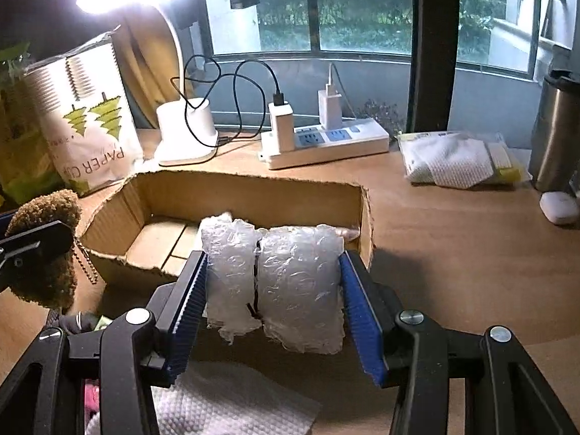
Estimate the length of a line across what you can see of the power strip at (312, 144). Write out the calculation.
True size ≈ 19.3 cm
Edges: (260, 152), (387, 134)
Size in pixels = √((387 - 260)² + (152 - 134)²) = 128 px
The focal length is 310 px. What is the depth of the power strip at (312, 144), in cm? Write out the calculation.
Depth = focal length · true size / size in pixels = 310 · 19.3 / 128 = 46.7 cm
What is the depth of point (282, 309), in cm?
11.1
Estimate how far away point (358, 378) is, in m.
0.194
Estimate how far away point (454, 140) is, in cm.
38.7
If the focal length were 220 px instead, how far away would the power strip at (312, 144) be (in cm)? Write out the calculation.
Depth = focal length · true size / size in pixels = 220 · 19.3 / 128 = 33.2 cm
